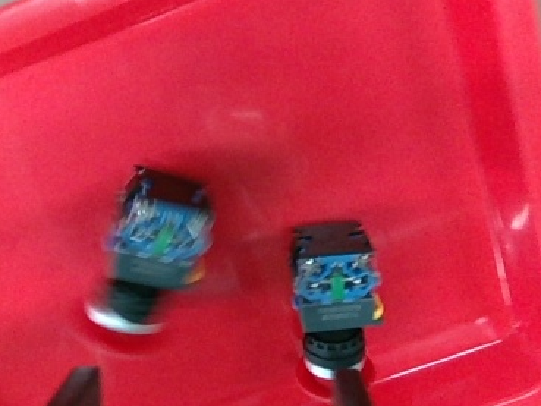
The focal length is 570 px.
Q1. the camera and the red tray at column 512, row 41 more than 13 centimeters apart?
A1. Yes

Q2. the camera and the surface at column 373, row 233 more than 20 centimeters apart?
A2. Yes

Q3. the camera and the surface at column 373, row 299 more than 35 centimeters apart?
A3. No

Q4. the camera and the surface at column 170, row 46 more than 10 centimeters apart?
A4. Yes

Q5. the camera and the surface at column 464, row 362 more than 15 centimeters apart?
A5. Yes

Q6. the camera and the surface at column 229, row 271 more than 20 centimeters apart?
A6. Yes

